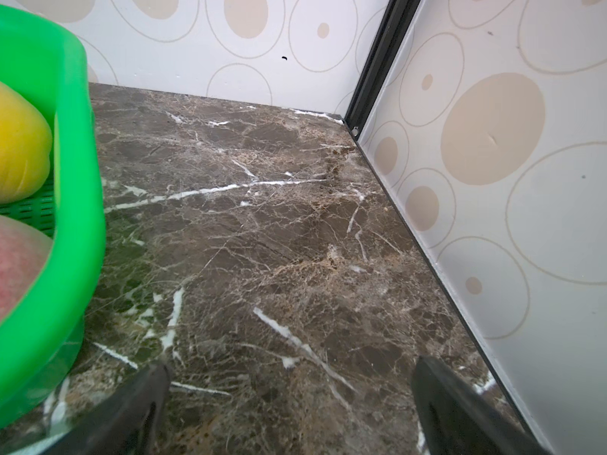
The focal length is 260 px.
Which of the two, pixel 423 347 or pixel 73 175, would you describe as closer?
pixel 73 175

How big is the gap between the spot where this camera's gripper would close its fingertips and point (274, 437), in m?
0.080

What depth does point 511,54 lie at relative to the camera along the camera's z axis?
0.256 m

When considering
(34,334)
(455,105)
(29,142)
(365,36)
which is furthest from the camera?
(365,36)

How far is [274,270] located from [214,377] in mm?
84

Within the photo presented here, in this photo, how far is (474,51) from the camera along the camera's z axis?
0.289 m

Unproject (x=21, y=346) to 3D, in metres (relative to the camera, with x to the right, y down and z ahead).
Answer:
(-0.074, 0.029, 0.064)

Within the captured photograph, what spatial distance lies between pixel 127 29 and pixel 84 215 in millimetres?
359

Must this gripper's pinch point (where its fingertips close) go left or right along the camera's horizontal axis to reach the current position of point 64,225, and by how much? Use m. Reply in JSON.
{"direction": "left", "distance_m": 0.081}

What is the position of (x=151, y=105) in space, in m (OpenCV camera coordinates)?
(-0.190, -0.142, 0.309)

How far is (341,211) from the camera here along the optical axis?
0.280 metres

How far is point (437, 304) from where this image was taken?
236 millimetres

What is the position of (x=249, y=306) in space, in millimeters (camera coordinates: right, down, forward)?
(-40, 55, 188)

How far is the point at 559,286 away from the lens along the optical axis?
0.742ft

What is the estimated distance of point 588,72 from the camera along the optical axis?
0.208 metres

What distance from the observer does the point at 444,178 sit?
327 mm

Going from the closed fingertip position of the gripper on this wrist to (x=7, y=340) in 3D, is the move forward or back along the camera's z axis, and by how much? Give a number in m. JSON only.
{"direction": "back", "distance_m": 0.032}

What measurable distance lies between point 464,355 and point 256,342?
0.167 m

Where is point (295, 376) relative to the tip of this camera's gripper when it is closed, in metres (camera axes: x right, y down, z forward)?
(-0.002, 0.041, 0.072)

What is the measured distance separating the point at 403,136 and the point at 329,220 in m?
0.211

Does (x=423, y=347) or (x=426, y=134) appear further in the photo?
(x=426, y=134)

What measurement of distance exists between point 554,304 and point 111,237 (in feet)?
1.217

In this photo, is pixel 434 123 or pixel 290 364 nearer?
pixel 290 364

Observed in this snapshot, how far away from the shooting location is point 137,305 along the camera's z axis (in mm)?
167

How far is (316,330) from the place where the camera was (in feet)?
0.625

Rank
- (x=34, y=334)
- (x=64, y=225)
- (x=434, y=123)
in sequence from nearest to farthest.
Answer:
(x=34, y=334) < (x=64, y=225) < (x=434, y=123)

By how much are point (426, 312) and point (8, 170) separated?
0.320 metres
